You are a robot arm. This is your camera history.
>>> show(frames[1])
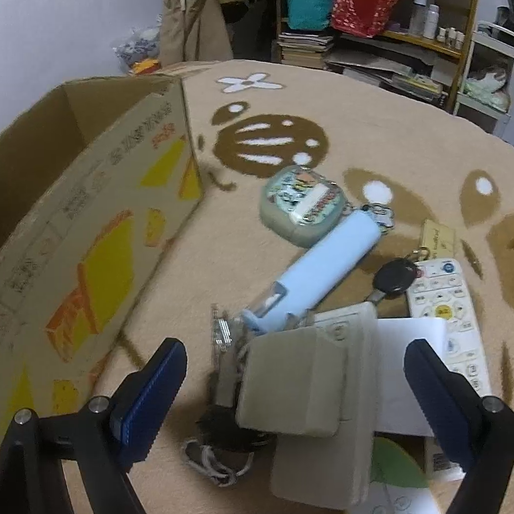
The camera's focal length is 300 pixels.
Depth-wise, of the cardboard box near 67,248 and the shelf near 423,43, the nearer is the cardboard box.
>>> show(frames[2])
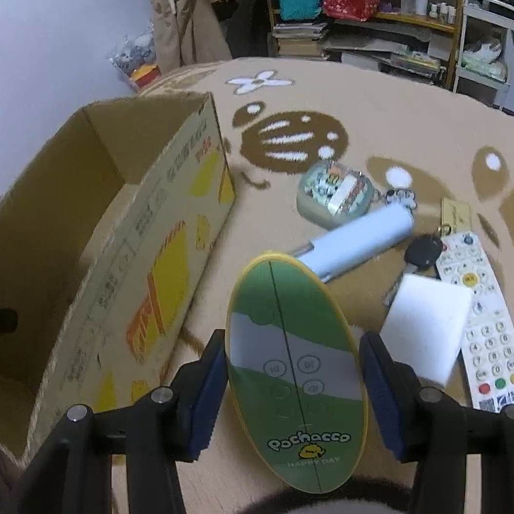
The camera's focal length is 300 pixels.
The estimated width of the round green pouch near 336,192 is 0.06 m.
